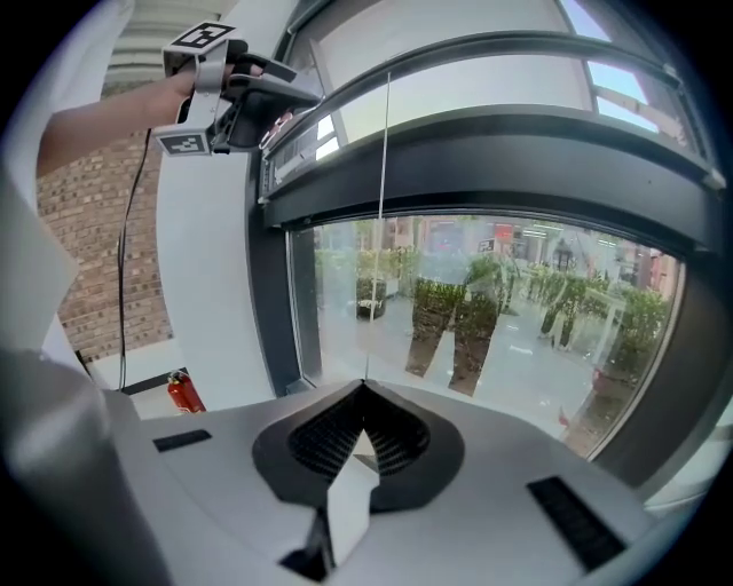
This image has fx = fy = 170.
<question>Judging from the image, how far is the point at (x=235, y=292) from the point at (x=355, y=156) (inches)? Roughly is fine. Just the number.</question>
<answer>19</answer>
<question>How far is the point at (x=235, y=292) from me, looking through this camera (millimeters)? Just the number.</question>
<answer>456</answer>
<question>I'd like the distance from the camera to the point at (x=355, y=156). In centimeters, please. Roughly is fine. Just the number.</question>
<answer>21</answer>
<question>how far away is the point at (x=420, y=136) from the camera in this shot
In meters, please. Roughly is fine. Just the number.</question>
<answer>0.15</answer>
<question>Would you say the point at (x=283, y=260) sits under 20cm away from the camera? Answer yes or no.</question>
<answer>no</answer>
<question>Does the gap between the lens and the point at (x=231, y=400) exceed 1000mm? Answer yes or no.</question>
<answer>no</answer>
